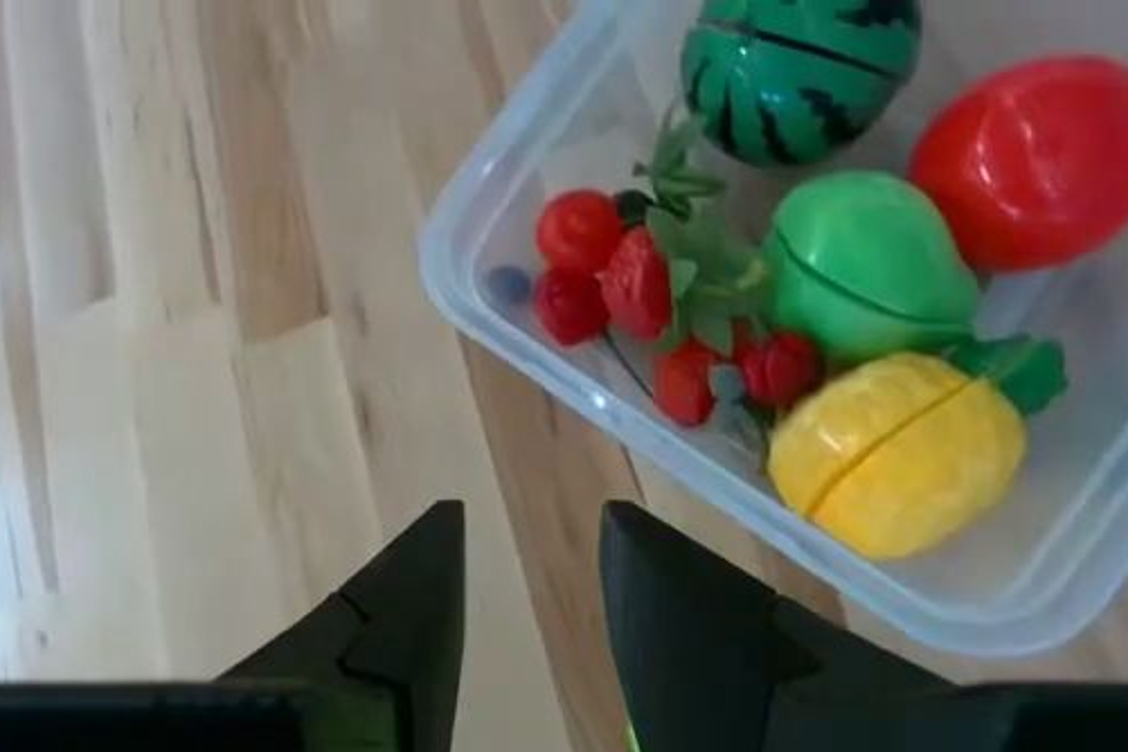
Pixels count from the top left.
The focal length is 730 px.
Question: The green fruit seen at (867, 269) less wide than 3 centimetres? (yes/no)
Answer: No.

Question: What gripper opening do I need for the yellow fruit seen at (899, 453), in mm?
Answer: 55 millimetres.

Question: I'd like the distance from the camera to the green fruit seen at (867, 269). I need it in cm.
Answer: 18.4 centimetres.

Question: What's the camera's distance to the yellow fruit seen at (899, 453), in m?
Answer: 0.172 metres.

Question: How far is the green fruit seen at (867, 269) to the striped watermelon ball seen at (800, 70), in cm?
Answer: 5.4 centimetres.

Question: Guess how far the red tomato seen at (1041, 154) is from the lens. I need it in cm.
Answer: 17.5 centimetres.

